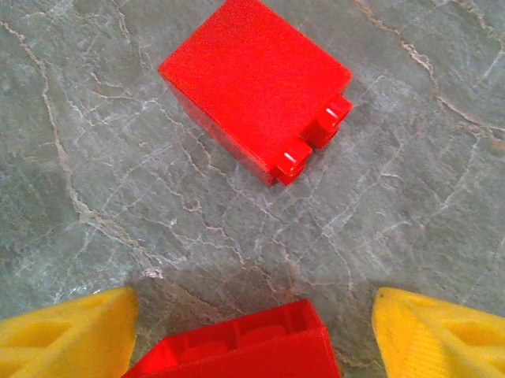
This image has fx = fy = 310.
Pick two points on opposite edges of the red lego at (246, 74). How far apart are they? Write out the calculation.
True span ≈ 4.7 cm
Opposite edges: (197, 30), (326, 144)
Span in the image = √((326 - 197)² + (144 - 30)²) = 172 px
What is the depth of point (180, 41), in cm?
11.4
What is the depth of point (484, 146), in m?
0.101
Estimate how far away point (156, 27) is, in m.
0.116
